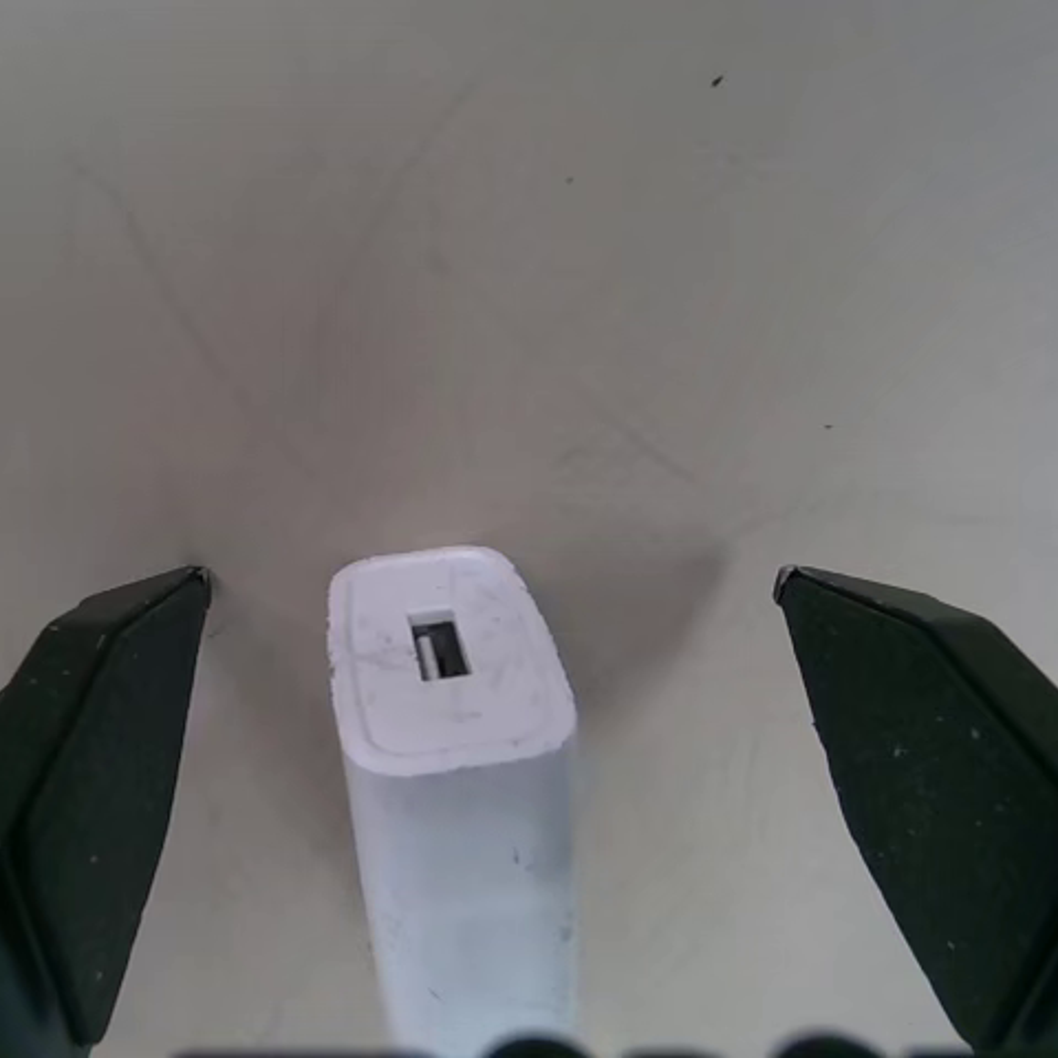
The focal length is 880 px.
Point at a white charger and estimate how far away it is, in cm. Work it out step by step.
Location: (450, 695)
Edge pixels: (353, 818), (571, 783)
Apparent size = sqrt((571 - 353)**2 + (818 - 783)**2) = 221 px
Actual size ~ 2.1 cm
Distance from the camera = focal length * actual size / apparent size = 880 * 2.1 / 221 = 8.4 cm
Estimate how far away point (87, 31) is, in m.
0.077
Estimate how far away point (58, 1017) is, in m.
0.066
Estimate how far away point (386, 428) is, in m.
0.098
